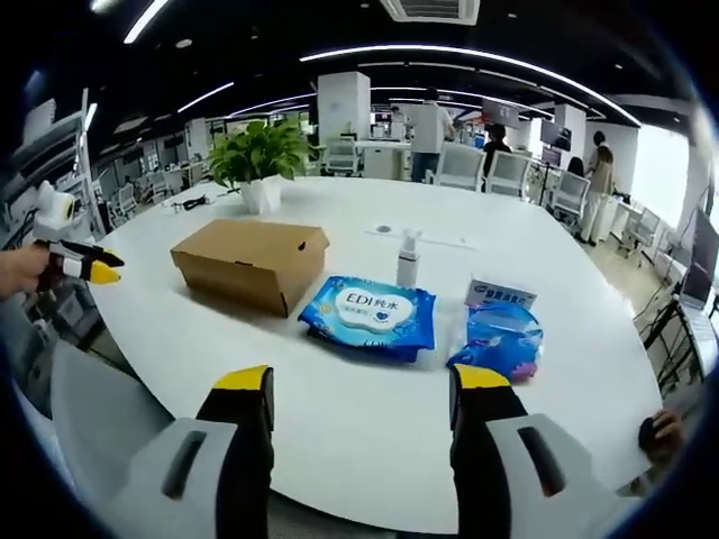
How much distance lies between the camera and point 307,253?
0.392 m

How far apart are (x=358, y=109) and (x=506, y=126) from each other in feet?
12.027

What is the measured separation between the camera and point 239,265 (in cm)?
32.9

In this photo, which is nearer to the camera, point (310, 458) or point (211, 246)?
point (310, 458)

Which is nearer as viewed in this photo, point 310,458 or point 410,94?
point 310,458

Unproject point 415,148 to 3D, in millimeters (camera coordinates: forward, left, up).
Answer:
(2538, -643, 1394)

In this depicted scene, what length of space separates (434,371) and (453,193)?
86.1 centimetres

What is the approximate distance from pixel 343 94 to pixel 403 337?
609.8cm

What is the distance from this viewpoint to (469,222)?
0.677 metres

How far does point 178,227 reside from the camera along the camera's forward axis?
74.7cm

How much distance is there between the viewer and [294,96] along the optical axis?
494.8 cm

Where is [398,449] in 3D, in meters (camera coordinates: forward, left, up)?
(0.195, -0.040, -0.199)

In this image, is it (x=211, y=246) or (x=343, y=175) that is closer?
(x=211, y=246)

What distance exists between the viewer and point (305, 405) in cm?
24.3

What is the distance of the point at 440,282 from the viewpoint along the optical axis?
0.439m

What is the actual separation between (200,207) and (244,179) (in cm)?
49.0

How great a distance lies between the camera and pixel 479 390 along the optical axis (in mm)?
78

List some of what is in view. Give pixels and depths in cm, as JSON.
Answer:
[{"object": "white table", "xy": [337, 404], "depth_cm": 24.6}, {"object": "small bottle", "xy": [408, 265], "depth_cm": 36.0}, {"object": "potted plant", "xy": [261, 157], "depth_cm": 61.9}]
